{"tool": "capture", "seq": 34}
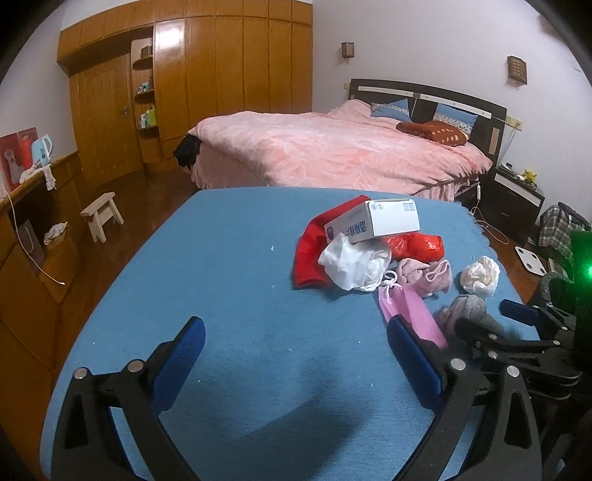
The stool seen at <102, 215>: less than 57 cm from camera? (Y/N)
N
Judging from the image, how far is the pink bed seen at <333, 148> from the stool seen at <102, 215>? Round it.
159 cm
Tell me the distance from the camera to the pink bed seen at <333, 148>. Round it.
62 cm
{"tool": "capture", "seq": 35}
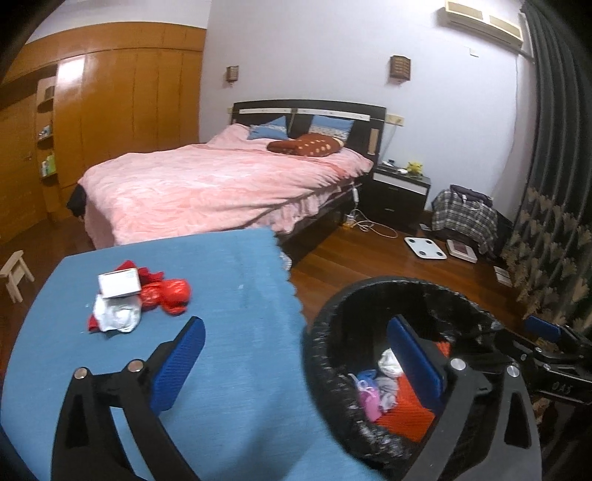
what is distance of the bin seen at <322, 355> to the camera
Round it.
24 cm
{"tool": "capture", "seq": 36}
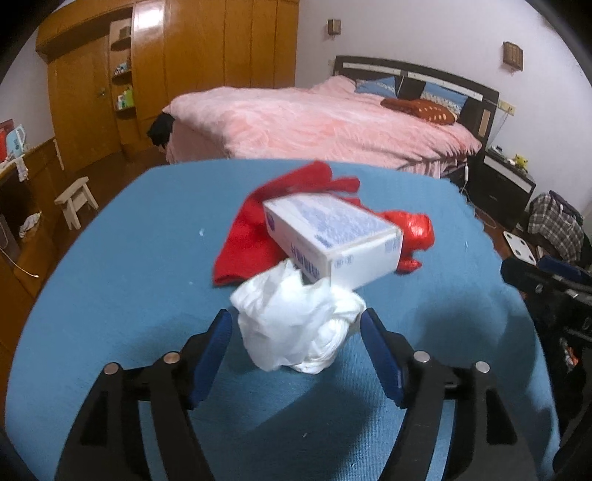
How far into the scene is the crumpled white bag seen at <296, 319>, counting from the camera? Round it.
10 cm
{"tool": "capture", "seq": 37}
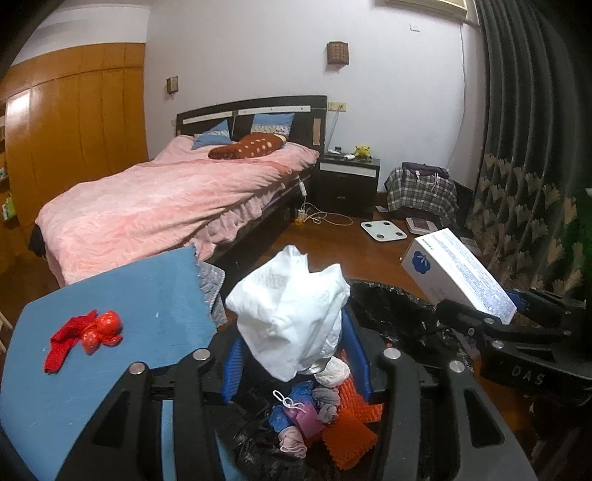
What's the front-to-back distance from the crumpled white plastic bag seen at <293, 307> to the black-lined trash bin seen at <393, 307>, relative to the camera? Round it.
26 cm
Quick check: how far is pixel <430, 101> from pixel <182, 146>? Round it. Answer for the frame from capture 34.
227 cm
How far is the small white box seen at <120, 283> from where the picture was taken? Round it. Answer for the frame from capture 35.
22 cm
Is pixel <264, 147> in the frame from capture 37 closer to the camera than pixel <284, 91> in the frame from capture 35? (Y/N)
Y
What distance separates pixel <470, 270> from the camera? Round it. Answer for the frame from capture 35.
133 cm
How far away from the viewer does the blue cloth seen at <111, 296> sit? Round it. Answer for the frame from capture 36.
15 cm
